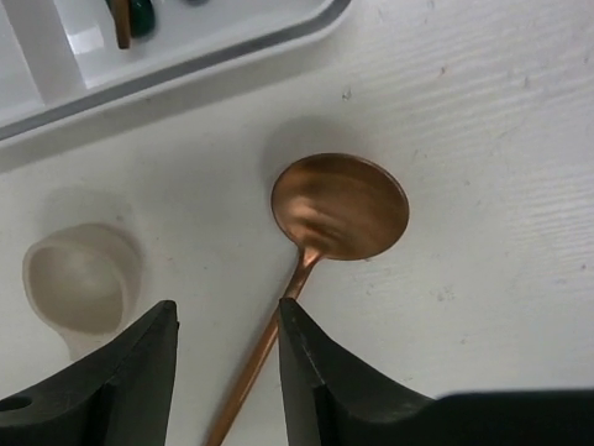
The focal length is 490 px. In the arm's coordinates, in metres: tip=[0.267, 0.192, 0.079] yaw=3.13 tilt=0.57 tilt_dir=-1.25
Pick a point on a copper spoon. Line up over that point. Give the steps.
Copper spoon: pixel (338, 205)
Spot straight below the gripper: (259, 247)
Gap right in the picture ≈ 0.032 m
Gap up in the picture ≈ 0.023 m
Picture right, in the arm's axes = (cos(yaw), sin(yaw)) = (cos(3.13), sin(3.13)) = (-1.000, 0.012)
Picture up, in the arm's axes = (-sin(yaw), cos(yaw)) = (-0.012, -1.000)
Move = gap right * picture right + gap up * picture up = 0.032 * (-1.000, 0.012) + 0.023 * (-0.012, -1.000) = (-0.032, -0.023) m
Target = tip + move = (0.267, 0.192) + (-0.032, -0.023) = (0.235, 0.169) m
Length of the move = sqrt((-0.032)^2 + (-0.023)^2) = 0.039 m
Lined up before moving (within 0.02 m)? 0.039 >= 0.02, so no
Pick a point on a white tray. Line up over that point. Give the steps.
White tray: pixel (17, 19)
Spot straight below the gripper: (259, 247)
Gap right in the picture ≈ -0.088 m
Gap up in the picture ≈ 0.088 m
Picture right, in the arm's axes = (cos(yaw), sin(yaw)) = (cos(3.13), sin(3.13)) = (-1.000, 0.012)
Picture up, in the arm's axes = (-sin(yaw), cos(yaw)) = (-0.012, -1.000)
Move = gap right * picture right + gap up * picture up = -0.088 * (-1.000, 0.012) + 0.088 * (-0.012, -1.000) = (0.087, -0.089) m
Target = tip + move = (0.267, 0.192) + (0.087, -0.089) = (0.354, 0.103) m
Length of the move = sqrt(0.087^2 + (-0.089)^2) = 0.124 m
Lined up before moving (within 0.02 m)? 0.124 >= 0.02, so no
